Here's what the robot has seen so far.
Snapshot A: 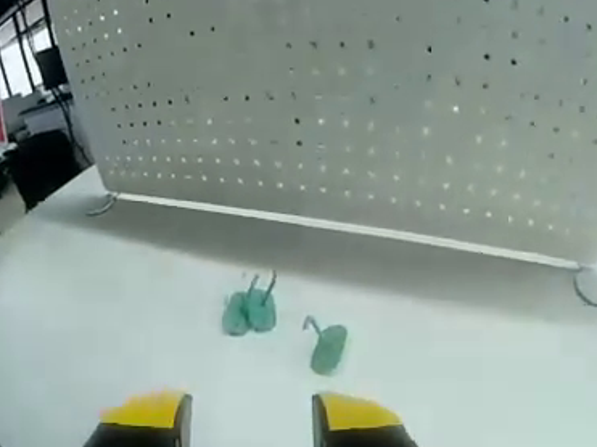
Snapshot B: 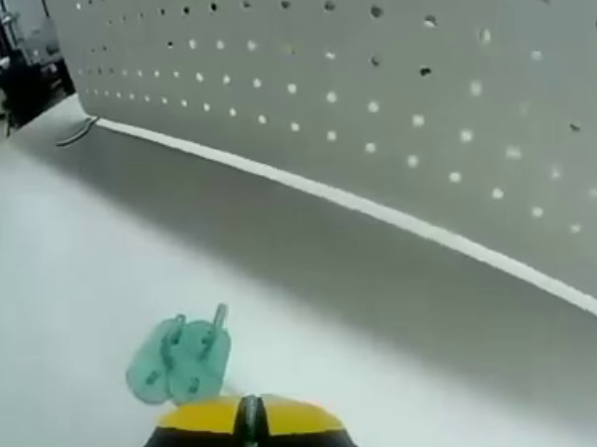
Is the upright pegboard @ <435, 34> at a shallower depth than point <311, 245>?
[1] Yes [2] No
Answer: 1
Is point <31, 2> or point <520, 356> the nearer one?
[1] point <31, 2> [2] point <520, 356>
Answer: 2
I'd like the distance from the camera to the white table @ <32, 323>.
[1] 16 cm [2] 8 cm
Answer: 1
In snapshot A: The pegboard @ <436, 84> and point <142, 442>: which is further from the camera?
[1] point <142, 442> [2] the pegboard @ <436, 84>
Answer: 2
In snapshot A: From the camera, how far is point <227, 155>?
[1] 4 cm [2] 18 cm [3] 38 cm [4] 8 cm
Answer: 3
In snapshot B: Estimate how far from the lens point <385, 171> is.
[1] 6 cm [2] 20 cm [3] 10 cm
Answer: 2
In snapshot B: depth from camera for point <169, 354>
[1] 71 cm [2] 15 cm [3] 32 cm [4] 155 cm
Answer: 2
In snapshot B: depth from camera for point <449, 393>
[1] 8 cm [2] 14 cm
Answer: 2
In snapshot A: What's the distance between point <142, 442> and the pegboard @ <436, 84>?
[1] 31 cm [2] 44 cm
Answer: 1
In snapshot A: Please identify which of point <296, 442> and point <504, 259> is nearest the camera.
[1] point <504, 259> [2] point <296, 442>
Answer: 2
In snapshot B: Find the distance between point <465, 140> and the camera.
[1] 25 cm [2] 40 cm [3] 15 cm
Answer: 3
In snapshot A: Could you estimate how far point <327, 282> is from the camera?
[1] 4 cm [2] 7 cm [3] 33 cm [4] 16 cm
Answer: 3
